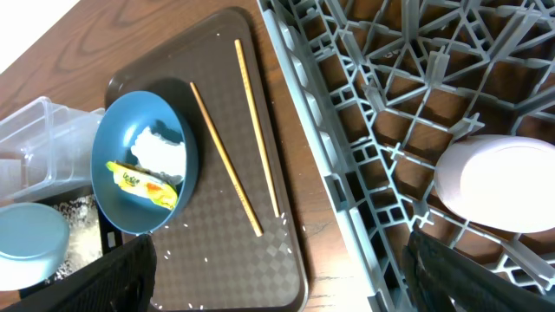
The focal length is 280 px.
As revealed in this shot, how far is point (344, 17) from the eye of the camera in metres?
0.301

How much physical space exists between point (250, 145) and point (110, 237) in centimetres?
28.4

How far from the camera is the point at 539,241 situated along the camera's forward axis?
0.237 meters

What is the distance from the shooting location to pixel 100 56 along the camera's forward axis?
514 mm

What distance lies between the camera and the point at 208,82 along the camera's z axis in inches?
15.63

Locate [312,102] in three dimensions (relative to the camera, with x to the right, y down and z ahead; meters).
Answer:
(0.034, -0.047, 0.255)

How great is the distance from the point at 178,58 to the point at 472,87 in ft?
1.241

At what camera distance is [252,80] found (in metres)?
0.362

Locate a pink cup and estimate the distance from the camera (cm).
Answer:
(507, 186), 16.4 cm

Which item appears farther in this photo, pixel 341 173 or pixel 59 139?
pixel 59 139

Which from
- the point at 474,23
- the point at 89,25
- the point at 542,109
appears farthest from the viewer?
the point at 89,25

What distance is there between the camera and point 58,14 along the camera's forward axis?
562 mm

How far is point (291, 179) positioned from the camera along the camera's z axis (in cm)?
33.8

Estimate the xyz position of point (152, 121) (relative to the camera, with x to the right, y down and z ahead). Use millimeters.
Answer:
(-189, -51, 432)

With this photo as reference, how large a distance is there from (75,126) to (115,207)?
0.461ft

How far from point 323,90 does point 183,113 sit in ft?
0.723

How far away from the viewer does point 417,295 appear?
8.8cm

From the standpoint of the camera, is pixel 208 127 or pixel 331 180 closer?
pixel 331 180
